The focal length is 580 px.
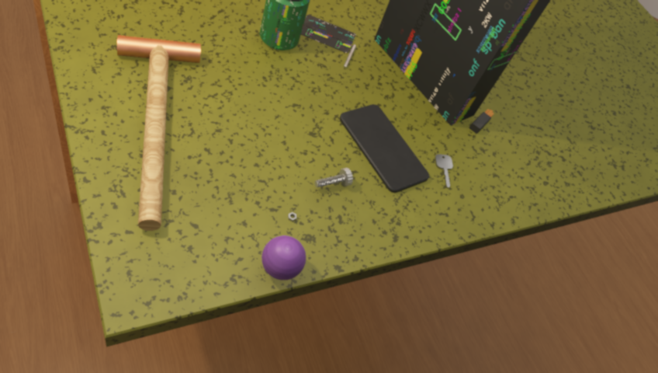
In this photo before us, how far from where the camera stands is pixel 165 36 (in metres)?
0.845

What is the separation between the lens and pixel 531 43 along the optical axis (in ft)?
3.500

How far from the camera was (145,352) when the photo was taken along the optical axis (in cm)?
145.7

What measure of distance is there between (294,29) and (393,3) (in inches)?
6.39

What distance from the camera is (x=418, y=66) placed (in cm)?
89.7

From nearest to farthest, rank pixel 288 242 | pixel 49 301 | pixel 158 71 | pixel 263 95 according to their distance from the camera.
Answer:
pixel 288 242 < pixel 158 71 < pixel 263 95 < pixel 49 301

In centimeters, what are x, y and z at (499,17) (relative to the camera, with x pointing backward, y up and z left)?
(-74.6, 21.7, -21.9)

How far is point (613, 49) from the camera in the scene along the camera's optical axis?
1.125 metres

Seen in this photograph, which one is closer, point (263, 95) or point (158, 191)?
point (158, 191)

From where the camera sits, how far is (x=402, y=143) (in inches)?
32.63

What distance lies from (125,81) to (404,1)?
42.1 cm

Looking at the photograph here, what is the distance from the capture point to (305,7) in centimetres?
83.2

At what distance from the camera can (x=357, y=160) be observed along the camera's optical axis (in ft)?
2.626

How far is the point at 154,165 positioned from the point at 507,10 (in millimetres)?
476

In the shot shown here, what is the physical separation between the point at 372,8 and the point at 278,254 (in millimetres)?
550

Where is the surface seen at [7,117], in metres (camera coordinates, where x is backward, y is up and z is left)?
(-1.748, 0.207, 0.968)

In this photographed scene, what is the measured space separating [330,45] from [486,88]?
0.827 feet

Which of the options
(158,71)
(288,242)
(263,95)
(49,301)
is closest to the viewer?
(288,242)

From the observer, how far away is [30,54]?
1.906 m

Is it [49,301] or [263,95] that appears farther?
[49,301]

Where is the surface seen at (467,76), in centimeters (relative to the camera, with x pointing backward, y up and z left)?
(-82.4, 15.6, -19.7)

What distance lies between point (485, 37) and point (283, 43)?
29.4cm

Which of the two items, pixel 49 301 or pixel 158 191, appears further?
pixel 49 301
